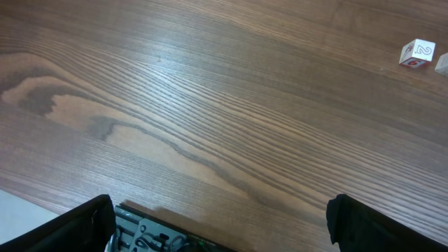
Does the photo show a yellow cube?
no
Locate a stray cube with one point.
(418, 52)
